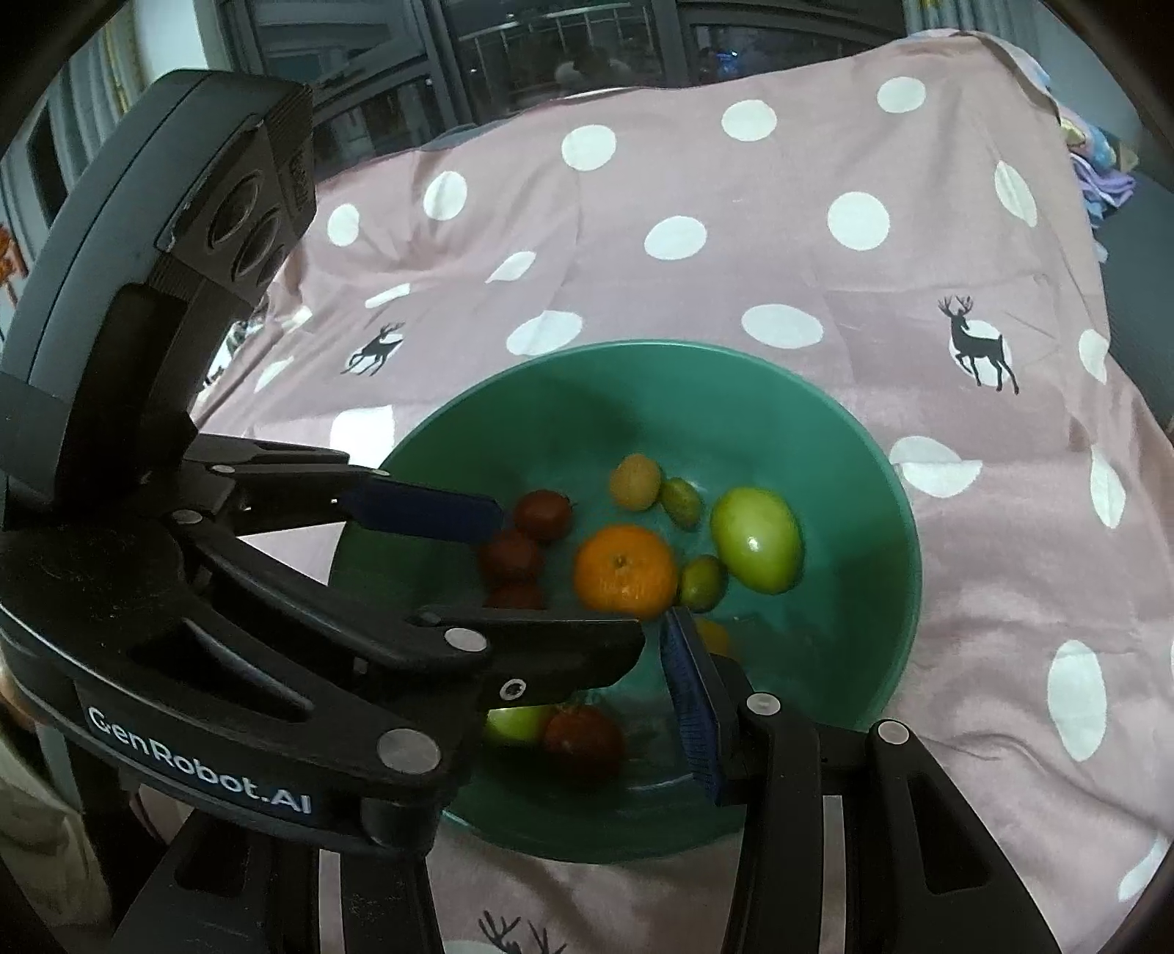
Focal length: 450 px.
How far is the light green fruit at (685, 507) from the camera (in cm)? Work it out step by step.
Physical span ≈ 2.6 cm
Edge pixels: (667, 481), (697, 524)
Apparent span = √((697 − 667)² + (524 − 481)²) = 52 px
Distance = focal length × physical span / apparent span = 450 × 2.6 / 52 = 22.5 cm
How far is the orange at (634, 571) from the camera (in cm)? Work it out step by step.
Physical span ≈ 4.3 cm
Edge pixels: (575, 561), (677, 579)
Apparent span = √((677 − 575)² + (579 − 561)²) = 104 px
Distance = focal length × physical span / apparent span = 450 × 4.3 / 104 = 18.6 cm
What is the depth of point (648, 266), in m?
0.417
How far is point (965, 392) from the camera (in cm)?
25.2
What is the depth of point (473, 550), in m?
0.224
